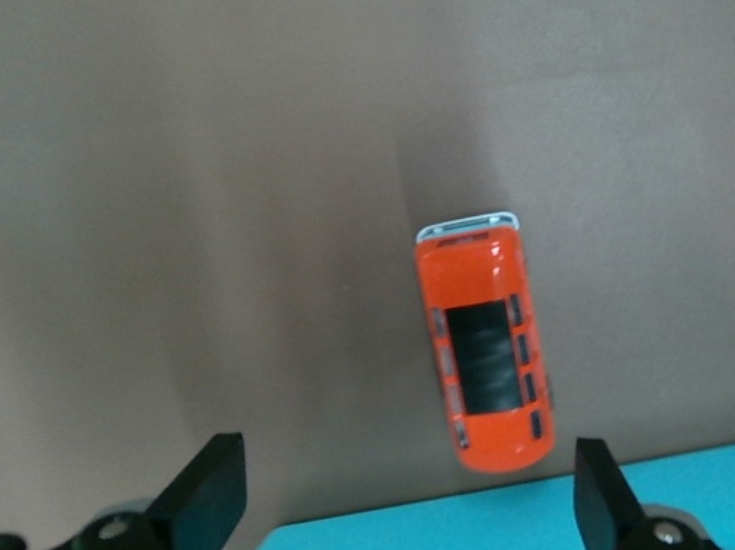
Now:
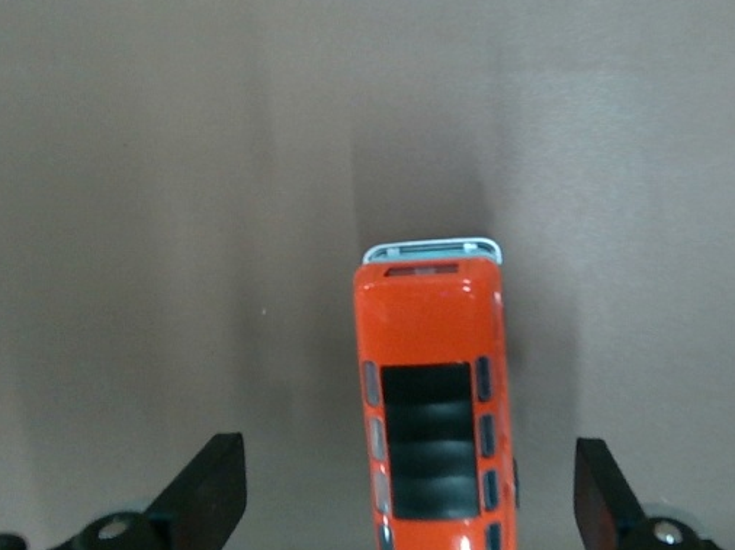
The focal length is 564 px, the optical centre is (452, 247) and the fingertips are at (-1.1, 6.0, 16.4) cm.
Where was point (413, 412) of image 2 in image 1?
[468, 339]
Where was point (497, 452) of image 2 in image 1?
[531, 360]
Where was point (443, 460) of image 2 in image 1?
[493, 370]
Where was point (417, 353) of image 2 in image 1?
[467, 297]
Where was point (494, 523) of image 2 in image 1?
[535, 410]
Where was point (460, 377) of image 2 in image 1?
[498, 311]
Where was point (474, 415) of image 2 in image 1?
[512, 336]
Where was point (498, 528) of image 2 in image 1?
[538, 414]
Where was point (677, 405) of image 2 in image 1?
[664, 319]
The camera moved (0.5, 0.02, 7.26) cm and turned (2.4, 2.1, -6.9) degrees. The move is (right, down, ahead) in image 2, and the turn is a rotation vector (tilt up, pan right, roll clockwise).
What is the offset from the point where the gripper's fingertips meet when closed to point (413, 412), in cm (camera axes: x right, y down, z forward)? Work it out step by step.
Same point in image 1: (468, 339)
Lens distortion: small
With the camera's turn undone = (468, 339) rotated by (-2.4, -2.1, 6.9) degrees = (435, 363)
Shift in y = 363 - 412 = -49 px
Pixels from centre = 363 - 247 = 116 px
Depth = (focal length · move down - pixels from centre · move ahead) / shift = (564 · 0.02 - 116 · 7.26) / (-49) = (11.28 - 842.16) / (-49) = -830.88 / (-49) = 17.0 cm
Right of the camera = (x - centre x) · depth / focal length = (413 - 452) · 17.0 / 564 = -1.2 cm
Down from the camera = (y - centre y) · depth / focal length = (412 - 247) · 17.0 / 564 = 5.0 cm
Offset = (right, down, depth) - fingertips = (-1.2, 5.0, 17.0) - (-1.1, 6.0, 16.4) = (-0.1, -1.0, 0.6) cm
If I closed now, would that point be between the fingertips? maybe
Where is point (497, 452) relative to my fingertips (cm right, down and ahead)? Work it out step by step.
Same point in image 1: (531, 360)
Lens distortion: small
With the camera's turn undone = (531, 360) rotated by (-2.4, -2.1, 6.9) degrees = (495, 392)
Shift in y = 392 - 452 = -60 px
Pixels from centre = 392 - 247 = 145 px
Depth = (focal length · move down - pixels from centre · move ahead) / shift = (564 · 0.02 - 145 · 7.26) / (-60) = (11.28 - 1052.7) / (-60) = -1041.42 / (-60) = 17.4 cm
Right of the camera = (x - centre x) · depth / focal length = (497 - 452) · 17.4 / 564 = 1.4 cm
Down from the camera = (y - centre y) · depth / focal length = (452 - 247) · 17.4 / 564 = 6.3 cm
Offset = (right, down, depth) - fingertips = (1.4, 6.3, 17.4) - (-1.1, 6.0, 16.4) = (2.5, 0.3, 1.0) cm
If I closed now, would that point be between the fingertips? maybe
